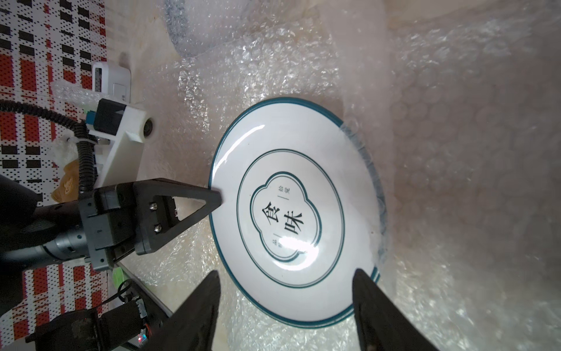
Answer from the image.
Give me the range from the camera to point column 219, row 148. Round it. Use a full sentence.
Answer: The distance from the camera to point column 219, row 148 is 22 cm.
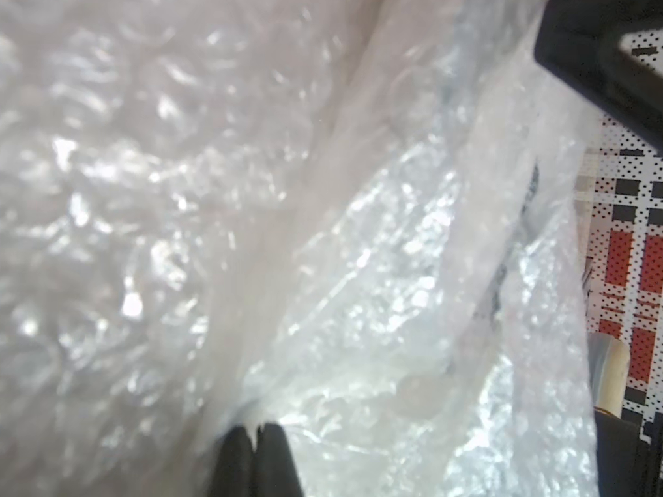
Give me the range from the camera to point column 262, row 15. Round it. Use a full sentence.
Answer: The distance from the camera to point column 262, row 15 is 7 cm.
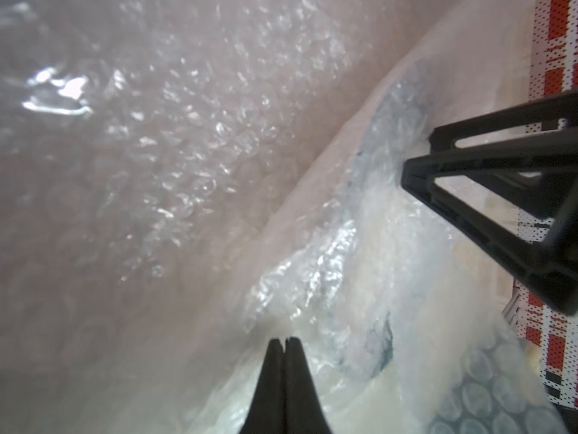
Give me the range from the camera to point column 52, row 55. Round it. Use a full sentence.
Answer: The distance from the camera to point column 52, row 55 is 7 cm.
